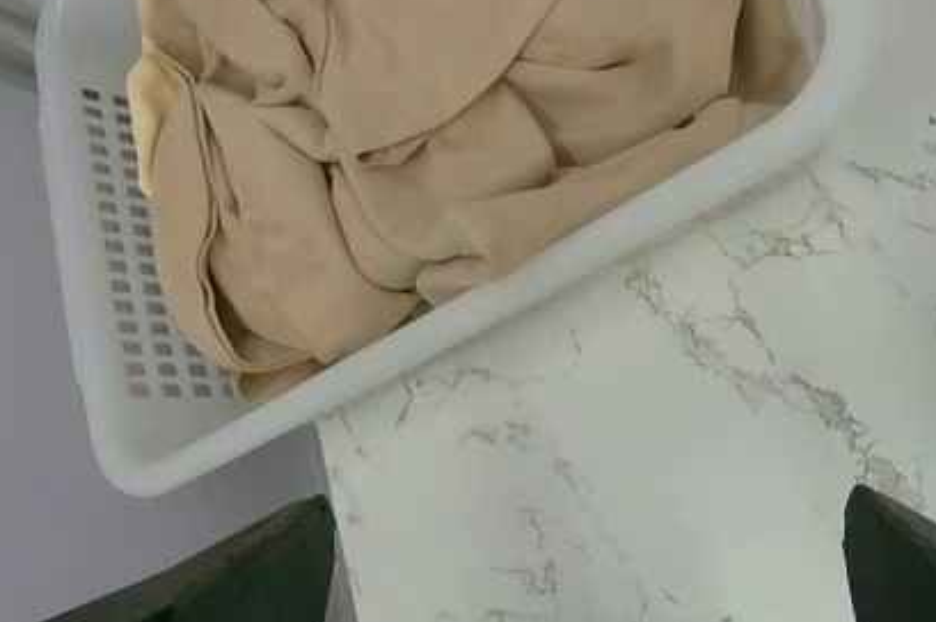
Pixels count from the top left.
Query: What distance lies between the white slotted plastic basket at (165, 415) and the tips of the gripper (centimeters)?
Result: Approximately 30.9 centimeters.
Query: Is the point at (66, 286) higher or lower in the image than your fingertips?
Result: In the image, the point at (66, 286) appears higher than the fingertips.
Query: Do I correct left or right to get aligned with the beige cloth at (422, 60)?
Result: Hmm, left.
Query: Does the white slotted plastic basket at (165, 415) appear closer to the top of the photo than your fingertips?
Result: Yes.
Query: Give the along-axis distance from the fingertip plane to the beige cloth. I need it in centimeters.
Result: I'd say 24.9 centimeters.
